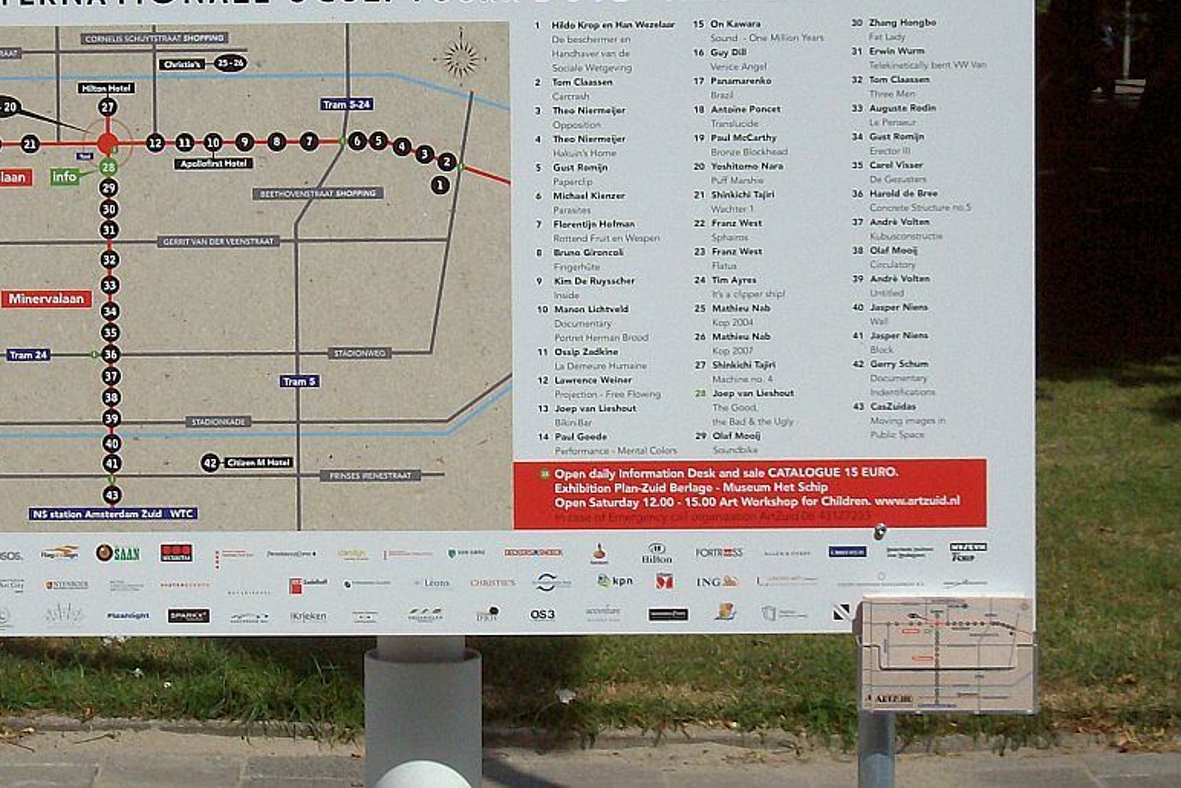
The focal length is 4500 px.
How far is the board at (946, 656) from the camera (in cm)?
590.0
